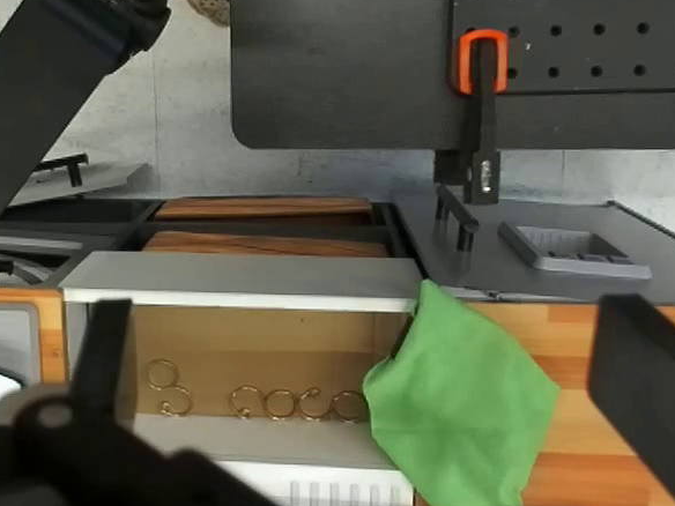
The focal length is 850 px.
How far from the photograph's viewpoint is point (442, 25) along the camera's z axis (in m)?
0.62

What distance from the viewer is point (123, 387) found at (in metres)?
0.13

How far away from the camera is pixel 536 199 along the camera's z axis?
1.34 meters

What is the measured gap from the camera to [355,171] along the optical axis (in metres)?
1.34

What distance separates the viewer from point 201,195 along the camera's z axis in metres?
1.35

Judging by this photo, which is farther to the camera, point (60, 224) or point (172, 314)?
point (60, 224)

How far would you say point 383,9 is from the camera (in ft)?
2.01

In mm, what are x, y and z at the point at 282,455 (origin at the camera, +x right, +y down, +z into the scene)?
(-55, 199, 837)

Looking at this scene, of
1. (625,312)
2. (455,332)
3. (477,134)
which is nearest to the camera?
(625,312)

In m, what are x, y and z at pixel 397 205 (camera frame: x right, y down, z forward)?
(0.083, -0.069, 1.238)

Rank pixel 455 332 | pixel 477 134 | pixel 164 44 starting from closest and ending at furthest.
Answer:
pixel 477 134, pixel 455 332, pixel 164 44

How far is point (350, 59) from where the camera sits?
62.3 centimetres

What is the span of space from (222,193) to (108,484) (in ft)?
4.19

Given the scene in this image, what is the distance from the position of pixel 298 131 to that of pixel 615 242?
556mm

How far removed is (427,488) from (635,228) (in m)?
0.53

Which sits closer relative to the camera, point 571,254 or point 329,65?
point 329,65

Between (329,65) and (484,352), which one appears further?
(484,352)

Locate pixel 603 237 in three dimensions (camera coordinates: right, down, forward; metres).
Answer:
(0.305, -0.019, 1.034)

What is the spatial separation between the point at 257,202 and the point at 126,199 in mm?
237

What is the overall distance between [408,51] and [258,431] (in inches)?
17.25

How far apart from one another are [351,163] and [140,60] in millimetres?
369

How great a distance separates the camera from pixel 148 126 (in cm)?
132.3

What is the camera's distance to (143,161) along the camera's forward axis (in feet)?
4.38
